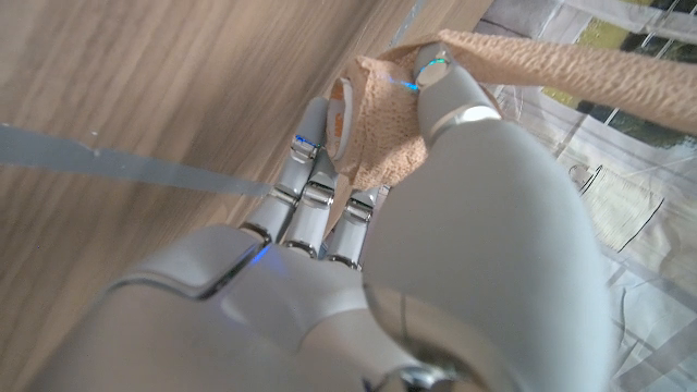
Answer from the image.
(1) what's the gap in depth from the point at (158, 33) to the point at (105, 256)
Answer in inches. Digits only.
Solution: 2
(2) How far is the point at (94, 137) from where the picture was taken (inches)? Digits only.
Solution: 5
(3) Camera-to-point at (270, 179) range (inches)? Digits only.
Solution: 11
